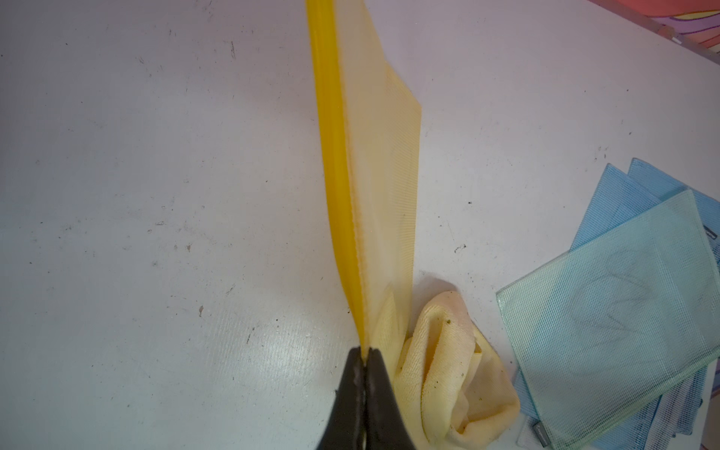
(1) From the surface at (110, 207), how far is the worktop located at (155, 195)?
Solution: About 1.6 inches.
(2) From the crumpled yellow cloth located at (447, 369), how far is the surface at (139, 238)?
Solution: About 13.4 inches.
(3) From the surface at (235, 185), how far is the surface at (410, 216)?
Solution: About 7.8 inches.
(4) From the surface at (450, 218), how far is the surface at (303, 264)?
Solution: About 7.3 inches.
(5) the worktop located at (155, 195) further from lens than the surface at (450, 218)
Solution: No
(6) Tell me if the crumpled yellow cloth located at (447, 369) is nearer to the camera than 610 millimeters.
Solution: Yes
